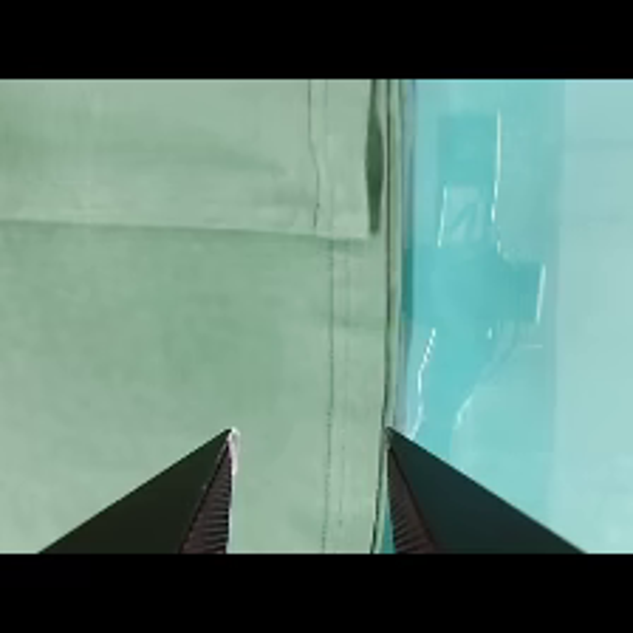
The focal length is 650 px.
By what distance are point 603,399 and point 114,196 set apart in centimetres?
23.8

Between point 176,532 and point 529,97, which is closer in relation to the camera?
point 176,532

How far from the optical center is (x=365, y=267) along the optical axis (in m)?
0.29

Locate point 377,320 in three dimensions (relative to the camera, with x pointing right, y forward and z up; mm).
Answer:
(47, 294, 14)

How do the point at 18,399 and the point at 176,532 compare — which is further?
the point at 18,399

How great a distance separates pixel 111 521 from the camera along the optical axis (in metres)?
0.11

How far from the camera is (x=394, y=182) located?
0.28m

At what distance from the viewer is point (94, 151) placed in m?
0.29

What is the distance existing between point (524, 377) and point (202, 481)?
0.665ft

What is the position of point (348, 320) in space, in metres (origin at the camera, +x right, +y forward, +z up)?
(0.034, 0.296, 0.014)

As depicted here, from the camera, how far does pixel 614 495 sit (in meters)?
0.30

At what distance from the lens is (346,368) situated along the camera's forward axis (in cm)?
30.3

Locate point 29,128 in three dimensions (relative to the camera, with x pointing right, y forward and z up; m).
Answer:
(-0.112, 0.297, 0.102)

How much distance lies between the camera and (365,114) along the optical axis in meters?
0.27

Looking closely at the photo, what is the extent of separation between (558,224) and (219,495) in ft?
0.65

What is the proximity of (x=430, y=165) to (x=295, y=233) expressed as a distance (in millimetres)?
64

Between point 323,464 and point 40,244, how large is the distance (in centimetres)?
17.4

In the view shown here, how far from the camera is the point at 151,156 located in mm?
291

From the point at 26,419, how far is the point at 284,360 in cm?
14.3

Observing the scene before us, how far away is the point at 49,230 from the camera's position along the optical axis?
311 mm
